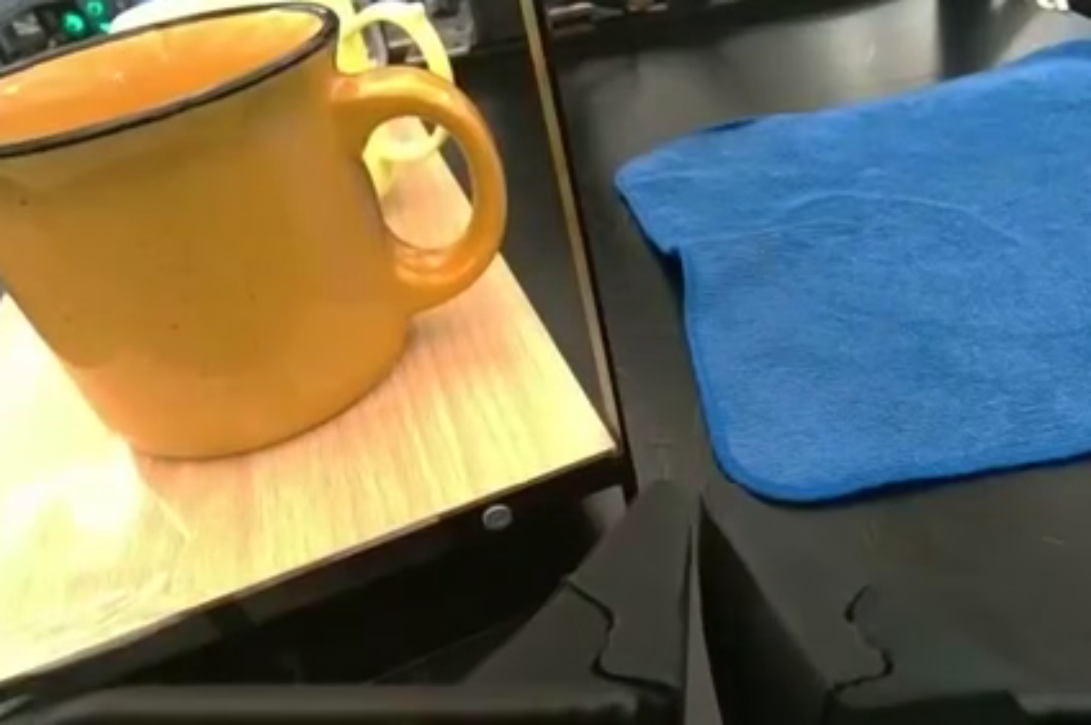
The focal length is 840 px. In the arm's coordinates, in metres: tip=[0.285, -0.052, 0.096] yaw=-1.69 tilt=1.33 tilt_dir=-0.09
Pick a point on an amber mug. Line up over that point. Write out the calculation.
Amber mug: at (196, 214)
Spot straight below the gripper: below the picture
Error right in the picture: about -0.104 m
Error up in the picture: about 0.097 m
Picture right, in the arm's axes = (cos(yaw), sin(yaw)) = (cos(-1.69), sin(-1.69)) = (-0.119, -0.993)
Picture up, in the arm's axes = (-sin(yaw), cos(yaw)) = (0.993, -0.119)
Move = error right * picture right + error up * picture up = -0.104 * (-0.119, -0.993) + 0.097 * (0.993, -0.119) = (0.109, 0.092) m
Goal = tip + move = (0.285, -0.052) + (0.109, 0.092) = (0.394, 0.040) m
Length of the move = sqrt(0.109^2 + 0.092^2) = 0.143 m
Lined up to begin with (within 0.02 m)? 0.143 >= 0.02, so no
